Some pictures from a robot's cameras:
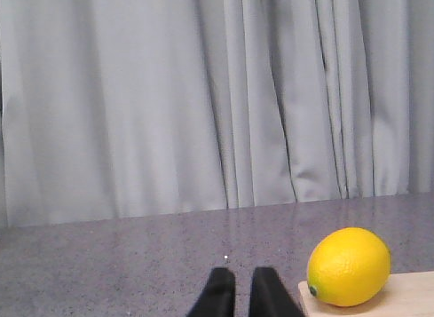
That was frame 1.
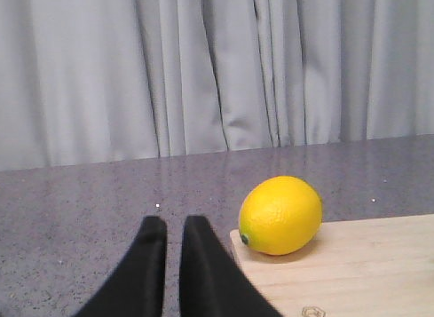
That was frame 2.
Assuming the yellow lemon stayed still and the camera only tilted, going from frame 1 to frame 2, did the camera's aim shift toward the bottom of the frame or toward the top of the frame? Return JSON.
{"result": "toward the bottom of the frame"}

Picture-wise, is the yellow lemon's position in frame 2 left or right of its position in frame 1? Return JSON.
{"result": "left"}

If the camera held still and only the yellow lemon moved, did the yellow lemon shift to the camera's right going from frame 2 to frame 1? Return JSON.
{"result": "yes"}

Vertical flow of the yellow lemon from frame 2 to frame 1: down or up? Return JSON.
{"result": "down"}

